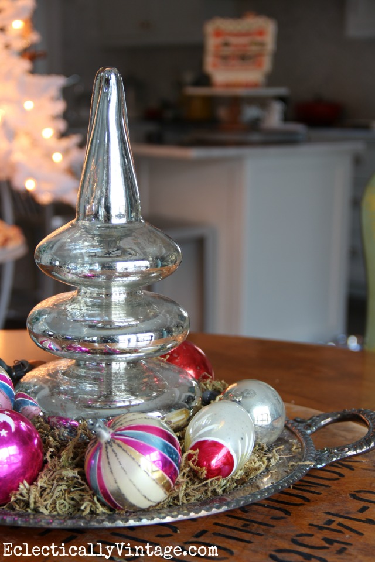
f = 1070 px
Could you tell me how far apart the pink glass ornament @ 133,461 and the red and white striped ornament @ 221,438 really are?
The real-world distance between the pink glass ornament @ 133,461 and the red and white striped ornament @ 221,438 is approximately 7.4 centimetres.
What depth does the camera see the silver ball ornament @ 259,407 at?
The silver ball ornament @ 259,407 has a depth from the camera of 78.9 centimetres.
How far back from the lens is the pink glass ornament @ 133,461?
In camera coordinates, the pink glass ornament @ 133,461 has a depth of 69.1 centimetres.
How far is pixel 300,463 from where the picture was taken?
The camera is separated from pixel 300,463 by 75.6 centimetres.
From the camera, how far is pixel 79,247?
Judging by eye, pixel 79,247 is 76.1 centimetres from the camera.
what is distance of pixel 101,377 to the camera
Pixel 101,377 has a depth from the camera of 77.7 centimetres.
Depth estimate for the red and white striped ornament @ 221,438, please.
The camera sees the red and white striped ornament @ 221,438 at a depth of 73.5 centimetres.
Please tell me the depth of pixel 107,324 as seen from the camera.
The estimated depth of pixel 107,324 from the camera is 75.2 centimetres.
